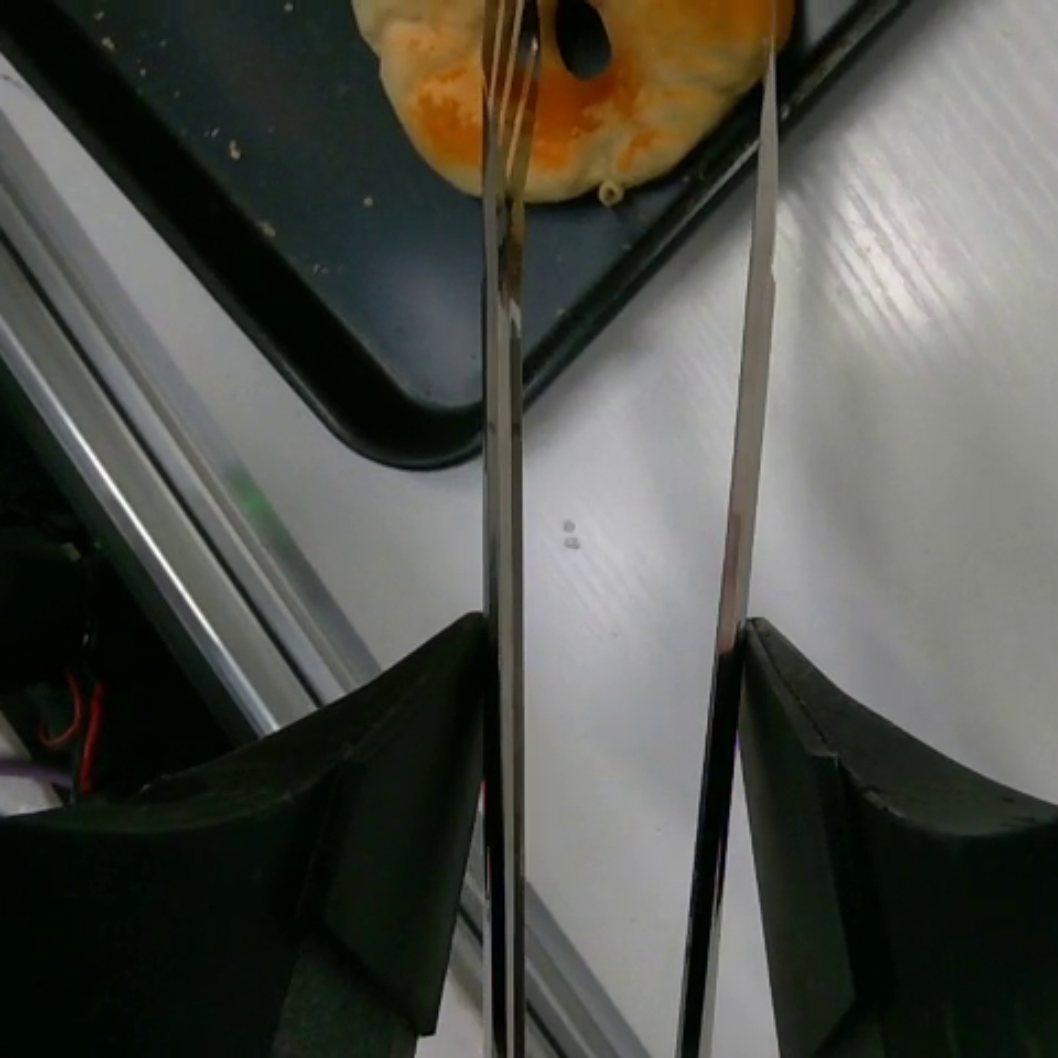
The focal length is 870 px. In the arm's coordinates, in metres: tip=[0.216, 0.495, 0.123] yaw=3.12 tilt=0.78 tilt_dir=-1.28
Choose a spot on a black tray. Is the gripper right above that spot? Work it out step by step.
Black tray: pixel (239, 115)
Going straight down, the gripper lands at: (728, 547)
Error right in the image ≈ -0.153 m
Error up in the image ≈ 0.126 m
Image right, in the arm's axes = (cos(yaw), sin(yaw)) = (cos(3.12), sin(3.12)) = (-1.000, 0.022)
Image up, in the arm's axes = (-sin(yaw), cos(yaw)) = (-0.022, -1.000)
Move = error right · image right + error up · image up = -0.153 · (-1.000, 0.022) + 0.126 · (-0.022, -1.000) = (0.150, -0.129) m
New position = tip + move = (0.216, 0.495) + (0.150, -0.129) = (0.366, 0.366) m
Distance to move = √(0.150² + (-0.129)²) = 0.198 m
Lined up (within 0.02 m)? 0.198 ≥ 0.02, so no
